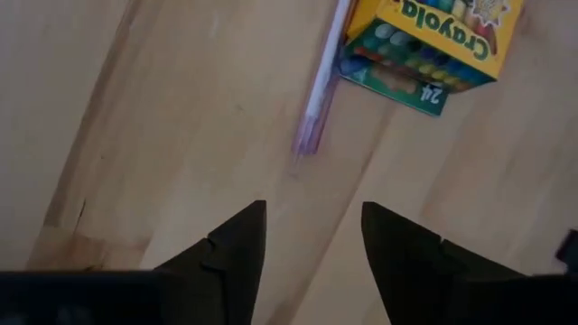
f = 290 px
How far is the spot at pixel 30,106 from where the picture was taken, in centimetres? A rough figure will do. 12
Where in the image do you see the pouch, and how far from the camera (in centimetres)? No pouch visible
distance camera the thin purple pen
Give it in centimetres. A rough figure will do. 16
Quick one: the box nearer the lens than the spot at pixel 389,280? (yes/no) No
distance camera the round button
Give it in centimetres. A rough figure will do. No round button in this image
